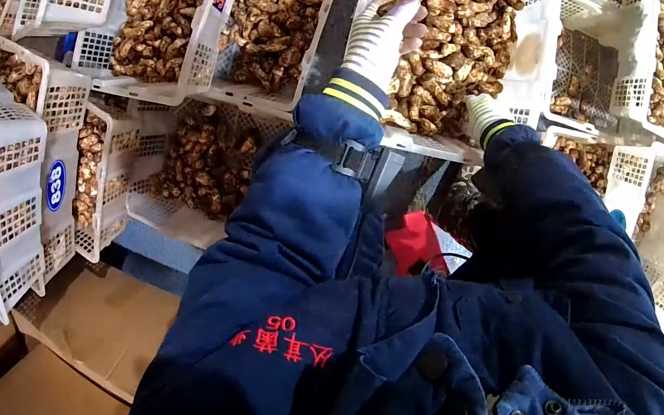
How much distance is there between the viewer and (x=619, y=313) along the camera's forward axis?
17.8cm

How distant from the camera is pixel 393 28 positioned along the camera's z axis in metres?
0.308

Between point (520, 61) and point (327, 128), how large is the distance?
49.0 centimetres

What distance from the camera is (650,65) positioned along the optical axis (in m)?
0.424

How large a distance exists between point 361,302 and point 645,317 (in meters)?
0.249

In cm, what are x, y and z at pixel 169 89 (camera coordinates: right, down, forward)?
(-29.7, -19.2, 49.9)

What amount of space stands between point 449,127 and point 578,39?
629 mm

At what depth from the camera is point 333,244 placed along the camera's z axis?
0.334 metres

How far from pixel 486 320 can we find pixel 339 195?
0.594 ft

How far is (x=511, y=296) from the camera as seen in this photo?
25.4 centimetres

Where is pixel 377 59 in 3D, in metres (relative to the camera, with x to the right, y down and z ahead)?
(0.044, -0.155, 0.316)

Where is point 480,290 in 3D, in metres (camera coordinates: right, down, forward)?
(0.139, 0.084, 0.286)

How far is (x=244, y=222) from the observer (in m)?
0.318

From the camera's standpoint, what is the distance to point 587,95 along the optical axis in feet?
2.451

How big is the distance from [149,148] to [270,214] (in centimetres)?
68.8

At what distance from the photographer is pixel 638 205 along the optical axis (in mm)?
525

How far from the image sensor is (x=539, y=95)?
1.572 ft
